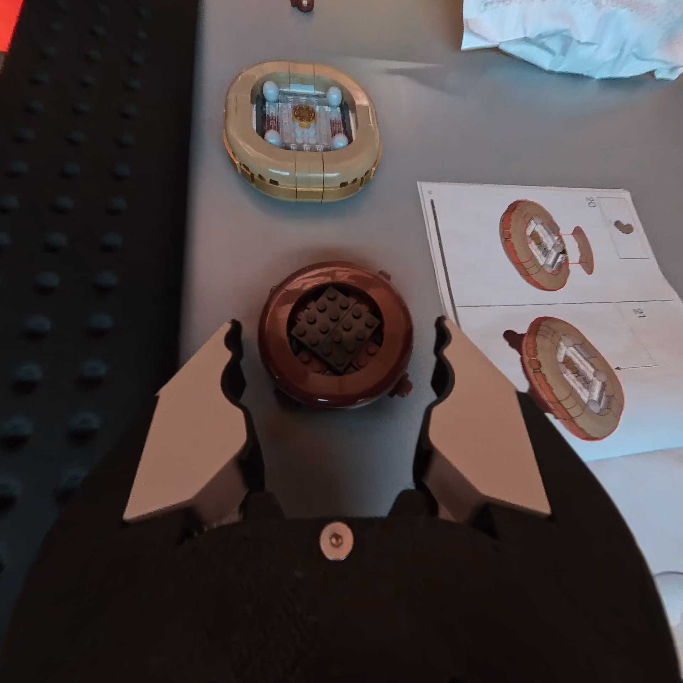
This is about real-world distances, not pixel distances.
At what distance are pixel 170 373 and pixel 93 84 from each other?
0.177 metres

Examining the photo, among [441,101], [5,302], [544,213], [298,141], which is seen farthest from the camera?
[441,101]

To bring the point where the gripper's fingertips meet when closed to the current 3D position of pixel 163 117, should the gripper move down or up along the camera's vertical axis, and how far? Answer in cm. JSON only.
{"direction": "up", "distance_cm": 11.9}

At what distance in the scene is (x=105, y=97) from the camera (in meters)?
0.165

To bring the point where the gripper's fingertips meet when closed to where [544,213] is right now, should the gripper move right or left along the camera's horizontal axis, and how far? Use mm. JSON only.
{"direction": "right", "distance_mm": 153}

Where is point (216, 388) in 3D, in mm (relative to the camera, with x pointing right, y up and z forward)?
(-39, -15, 89)

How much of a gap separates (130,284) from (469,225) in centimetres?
20.8

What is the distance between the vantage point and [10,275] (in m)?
0.129

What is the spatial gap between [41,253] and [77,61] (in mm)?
130

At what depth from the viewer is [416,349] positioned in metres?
0.169

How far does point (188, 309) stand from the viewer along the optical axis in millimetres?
158

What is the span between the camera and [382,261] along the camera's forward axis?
183mm

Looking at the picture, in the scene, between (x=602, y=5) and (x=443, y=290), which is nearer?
(x=443, y=290)

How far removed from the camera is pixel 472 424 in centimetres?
7.7

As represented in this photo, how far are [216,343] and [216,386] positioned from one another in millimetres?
26

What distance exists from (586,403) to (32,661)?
22.8 cm

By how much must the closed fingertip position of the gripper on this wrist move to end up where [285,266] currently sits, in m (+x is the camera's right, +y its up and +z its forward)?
(-0.032, 0.032, 0.020)

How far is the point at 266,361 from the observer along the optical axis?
0.134 metres

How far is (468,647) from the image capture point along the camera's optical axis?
0.129ft

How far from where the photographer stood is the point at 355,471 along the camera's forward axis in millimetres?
145

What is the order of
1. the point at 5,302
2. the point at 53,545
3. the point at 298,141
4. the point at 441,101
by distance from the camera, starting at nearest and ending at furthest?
1. the point at 53,545
2. the point at 5,302
3. the point at 298,141
4. the point at 441,101

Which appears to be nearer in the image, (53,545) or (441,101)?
(53,545)

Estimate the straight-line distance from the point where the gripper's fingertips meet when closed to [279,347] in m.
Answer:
0.037

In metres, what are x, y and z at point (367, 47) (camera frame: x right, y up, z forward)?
(0.022, 0.247, 0.241)

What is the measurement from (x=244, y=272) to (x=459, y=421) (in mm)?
141

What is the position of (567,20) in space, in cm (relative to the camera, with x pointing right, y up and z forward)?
(18.1, 25.7, 22.9)

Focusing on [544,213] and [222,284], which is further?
[544,213]
